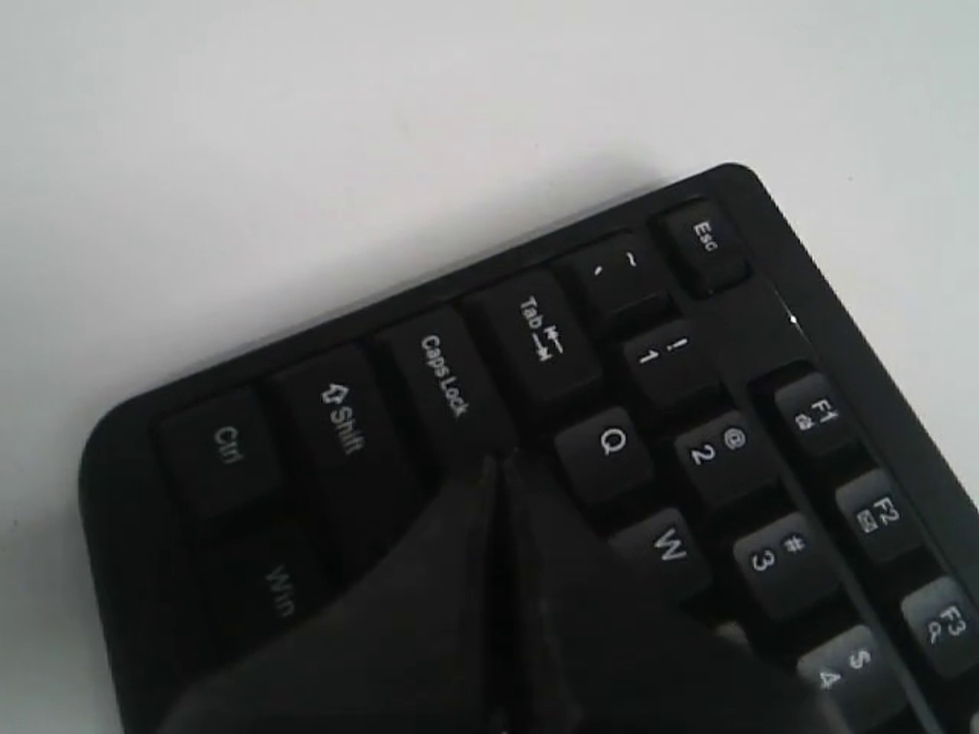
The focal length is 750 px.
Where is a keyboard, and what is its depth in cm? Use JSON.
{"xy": [664, 347], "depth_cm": 13.6}
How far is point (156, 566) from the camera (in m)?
0.121
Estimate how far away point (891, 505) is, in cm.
12.9
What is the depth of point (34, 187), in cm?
15.5
